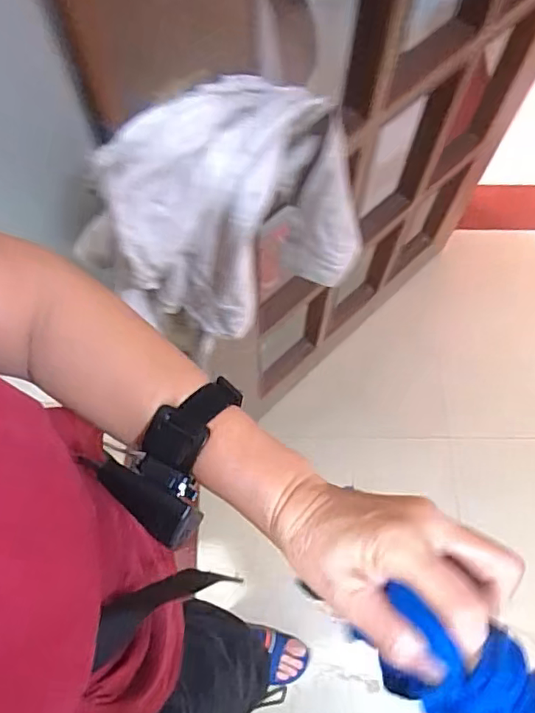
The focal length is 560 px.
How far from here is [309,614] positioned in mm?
1196

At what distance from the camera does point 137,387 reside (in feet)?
1.123

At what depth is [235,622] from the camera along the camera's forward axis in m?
0.787

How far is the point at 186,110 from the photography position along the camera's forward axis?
380 mm

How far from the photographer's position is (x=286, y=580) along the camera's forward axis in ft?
4.028

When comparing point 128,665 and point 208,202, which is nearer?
point 128,665

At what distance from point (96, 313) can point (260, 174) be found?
0.159 m

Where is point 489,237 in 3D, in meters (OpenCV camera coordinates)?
(0.597, -0.320, 1.517)

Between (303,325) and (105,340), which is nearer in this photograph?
(105,340)

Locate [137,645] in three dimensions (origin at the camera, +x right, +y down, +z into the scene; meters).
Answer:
(-0.079, 0.177, 0.345)

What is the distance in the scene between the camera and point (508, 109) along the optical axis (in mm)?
1016

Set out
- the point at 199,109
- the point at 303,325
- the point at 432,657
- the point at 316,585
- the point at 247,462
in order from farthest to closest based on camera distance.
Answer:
the point at 303,325 → the point at 199,109 → the point at 247,462 → the point at 316,585 → the point at 432,657

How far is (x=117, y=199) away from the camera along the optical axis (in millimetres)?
378

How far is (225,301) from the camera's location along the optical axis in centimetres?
51.4

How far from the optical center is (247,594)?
47.95 inches

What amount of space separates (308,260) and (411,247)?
0.817 m

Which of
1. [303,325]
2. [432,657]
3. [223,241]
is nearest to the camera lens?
[432,657]

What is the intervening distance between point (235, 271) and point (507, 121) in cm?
82.1

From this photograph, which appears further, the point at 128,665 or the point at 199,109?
the point at 199,109

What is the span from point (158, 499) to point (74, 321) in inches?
4.91

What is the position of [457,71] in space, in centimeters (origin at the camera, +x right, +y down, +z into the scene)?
(24.2, -36.3, 71.7)

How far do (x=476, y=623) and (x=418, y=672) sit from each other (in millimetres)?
34
